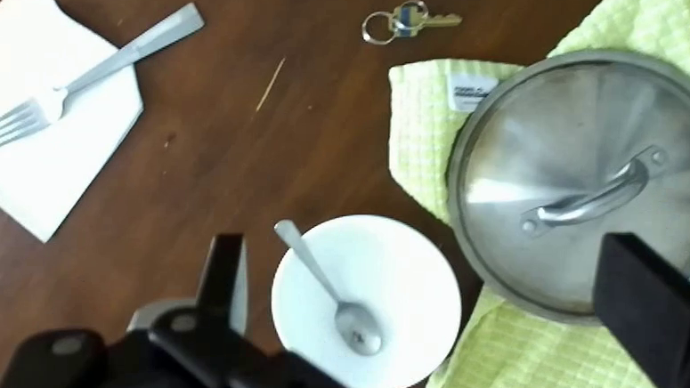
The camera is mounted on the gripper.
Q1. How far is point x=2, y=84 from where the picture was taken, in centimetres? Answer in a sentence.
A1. From where the picture was taken, point x=2, y=84 is about 50.7 cm away.

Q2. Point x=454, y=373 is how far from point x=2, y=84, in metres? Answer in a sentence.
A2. As the crow flies, point x=2, y=84 to point x=454, y=373 is 0.422 m.

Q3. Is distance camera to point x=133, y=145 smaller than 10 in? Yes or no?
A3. no

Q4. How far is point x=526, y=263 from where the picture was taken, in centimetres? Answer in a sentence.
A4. The estimated depth of point x=526, y=263 from the camera is 47.7 cm.

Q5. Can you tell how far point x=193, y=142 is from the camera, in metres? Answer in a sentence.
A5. From where the picture was taken, point x=193, y=142 is about 0.503 m away.

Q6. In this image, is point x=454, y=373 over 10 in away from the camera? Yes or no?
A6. yes

